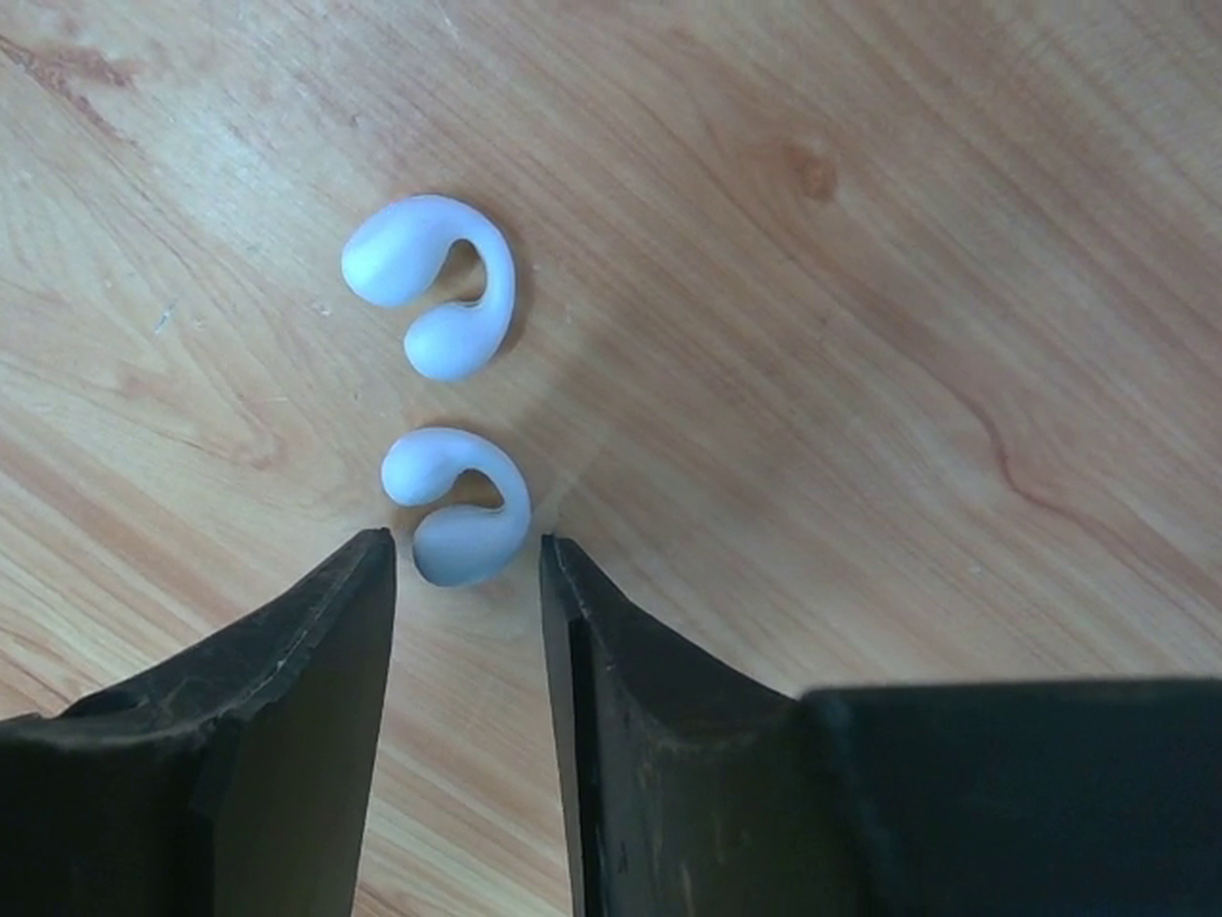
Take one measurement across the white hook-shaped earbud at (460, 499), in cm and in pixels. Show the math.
Real size ≈ 3.0 cm
Edges: (430, 428), (492, 576)
Apparent size = √((492 - 430)² + (576 - 428)²) = 160 px
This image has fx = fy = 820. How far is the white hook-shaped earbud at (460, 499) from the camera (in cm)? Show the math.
Distance from the camera = focal length · real size / apparent size = 820 · 3.0 / 160 = 15.4 cm
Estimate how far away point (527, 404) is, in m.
0.138
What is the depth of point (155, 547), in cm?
16.9
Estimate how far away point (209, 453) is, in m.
0.155
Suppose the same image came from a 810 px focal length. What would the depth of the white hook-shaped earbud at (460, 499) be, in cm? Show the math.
Distance from the camera = focal length · real size / apparent size = 810 · 3.0 / 160 = 15.2 cm
